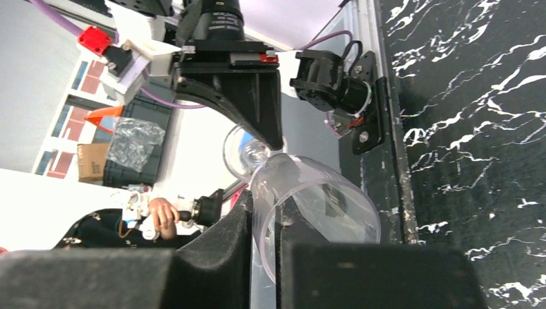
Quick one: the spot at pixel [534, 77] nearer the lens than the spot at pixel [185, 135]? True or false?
true

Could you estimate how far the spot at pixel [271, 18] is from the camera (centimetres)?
77

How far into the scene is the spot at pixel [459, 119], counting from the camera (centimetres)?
38

